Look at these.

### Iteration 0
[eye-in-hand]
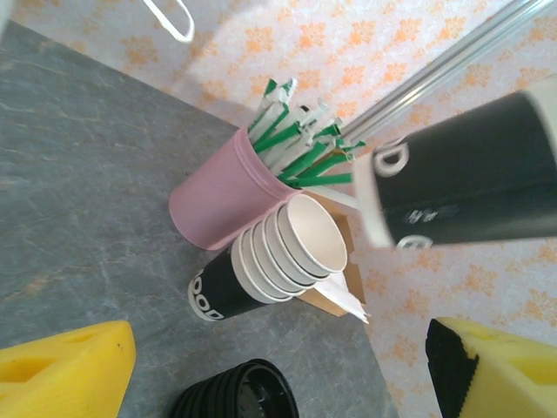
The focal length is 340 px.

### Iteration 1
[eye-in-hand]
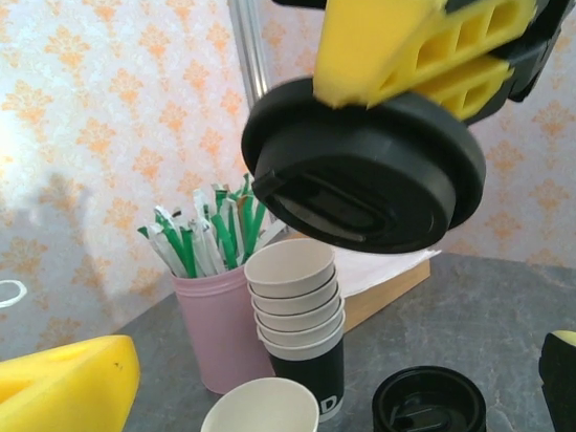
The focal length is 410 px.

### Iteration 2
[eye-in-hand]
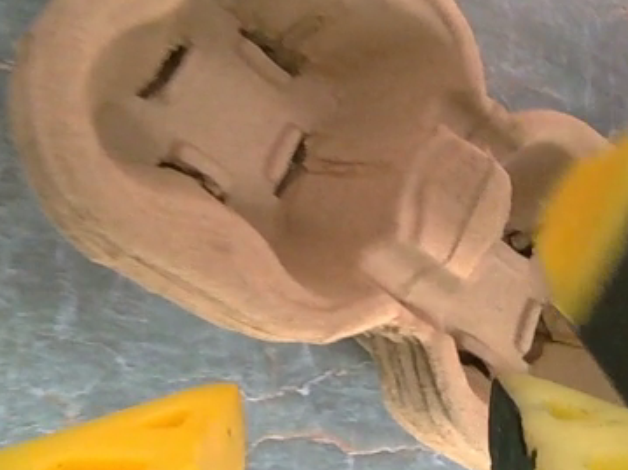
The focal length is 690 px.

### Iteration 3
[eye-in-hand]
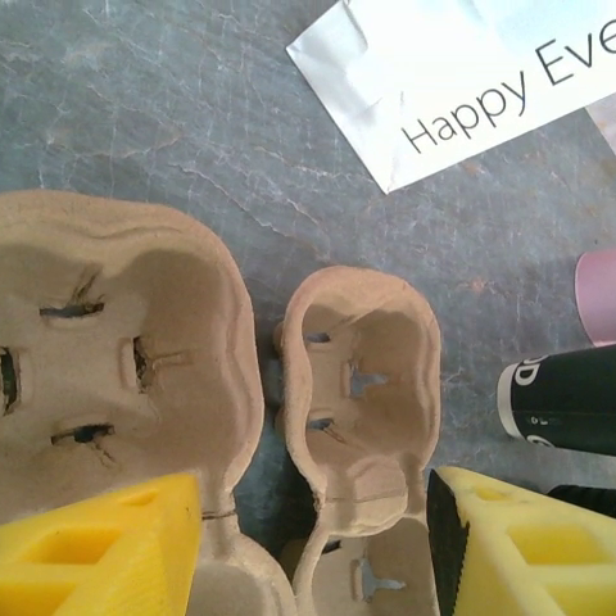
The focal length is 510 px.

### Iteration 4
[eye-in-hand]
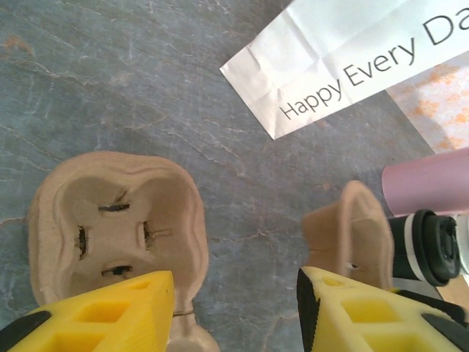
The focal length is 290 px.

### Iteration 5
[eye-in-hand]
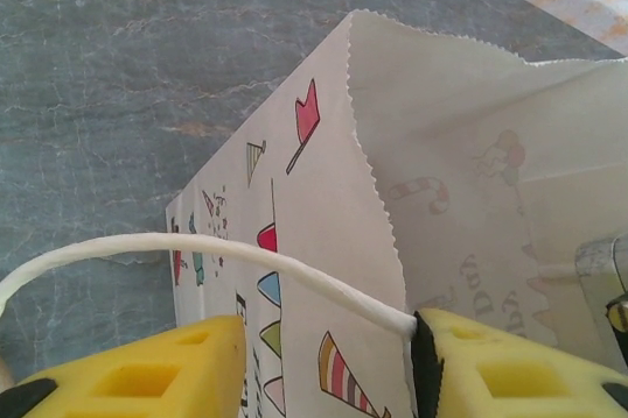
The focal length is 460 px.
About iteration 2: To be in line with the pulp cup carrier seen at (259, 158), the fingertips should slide 0.030 m to the left.
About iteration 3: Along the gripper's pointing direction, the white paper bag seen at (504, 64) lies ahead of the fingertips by 0.205 m.
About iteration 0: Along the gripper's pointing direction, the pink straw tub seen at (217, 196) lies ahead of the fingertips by 0.300 m.
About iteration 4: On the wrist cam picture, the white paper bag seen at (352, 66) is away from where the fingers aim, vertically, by 0.049 m up.
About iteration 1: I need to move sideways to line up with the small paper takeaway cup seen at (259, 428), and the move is 0.059 m to the left.
